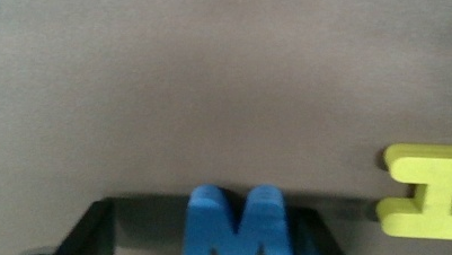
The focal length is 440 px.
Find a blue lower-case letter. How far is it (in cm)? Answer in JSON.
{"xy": [212, 228], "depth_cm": 14.2}
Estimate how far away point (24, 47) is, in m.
0.134
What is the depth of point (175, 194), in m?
0.149
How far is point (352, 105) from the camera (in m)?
0.132
